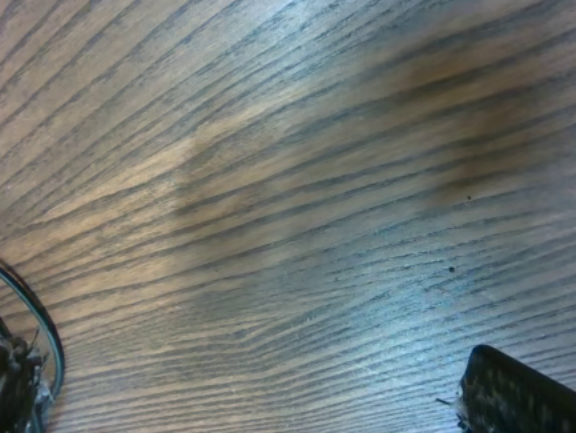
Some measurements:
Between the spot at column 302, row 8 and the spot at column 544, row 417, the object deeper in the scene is the spot at column 302, row 8.
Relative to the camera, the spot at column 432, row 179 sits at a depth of 12.6 centimeters.
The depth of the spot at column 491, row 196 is 12.5 centimeters.
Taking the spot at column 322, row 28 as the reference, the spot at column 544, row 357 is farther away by 2.4 centimeters.
